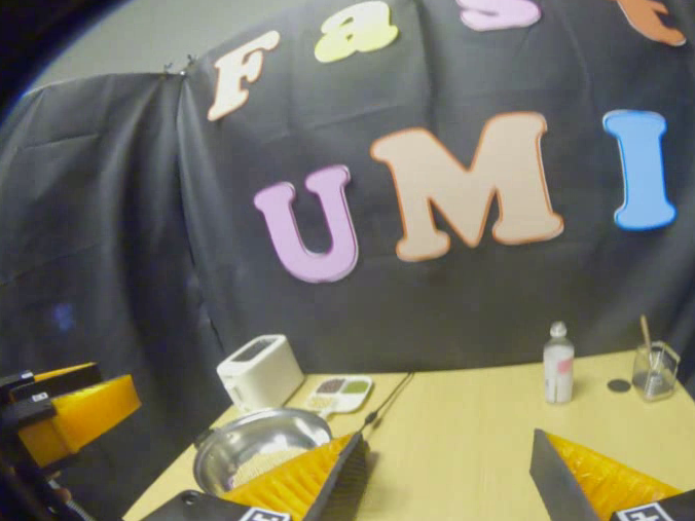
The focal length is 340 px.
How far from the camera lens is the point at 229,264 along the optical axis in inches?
36.59

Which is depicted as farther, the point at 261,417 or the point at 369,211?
the point at 369,211

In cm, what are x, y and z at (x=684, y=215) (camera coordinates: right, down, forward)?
(72.9, -16.0, 44.8)

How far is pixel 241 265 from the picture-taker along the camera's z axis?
2.999ft

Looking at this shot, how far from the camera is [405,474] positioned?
459 millimetres

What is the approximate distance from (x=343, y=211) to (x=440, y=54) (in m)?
0.487

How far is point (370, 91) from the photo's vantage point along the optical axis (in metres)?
0.693

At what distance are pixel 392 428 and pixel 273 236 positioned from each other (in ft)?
1.939

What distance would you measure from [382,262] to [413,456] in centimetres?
48.1

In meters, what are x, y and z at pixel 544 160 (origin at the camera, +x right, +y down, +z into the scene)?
(0.389, -0.255, 0.576)

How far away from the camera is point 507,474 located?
0.380 meters

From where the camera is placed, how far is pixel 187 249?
3.278ft

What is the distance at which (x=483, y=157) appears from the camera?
62.6 centimetres

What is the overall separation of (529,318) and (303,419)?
56.4 centimetres

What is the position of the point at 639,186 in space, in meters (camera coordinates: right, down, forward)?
(0.603, -0.217, 0.491)

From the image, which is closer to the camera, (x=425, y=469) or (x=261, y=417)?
(x=425, y=469)

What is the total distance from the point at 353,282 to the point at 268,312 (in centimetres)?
28.9

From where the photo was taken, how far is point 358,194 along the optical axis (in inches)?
29.55

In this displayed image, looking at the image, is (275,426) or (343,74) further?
(343,74)

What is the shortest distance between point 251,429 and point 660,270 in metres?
1.011

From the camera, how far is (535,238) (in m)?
0.618
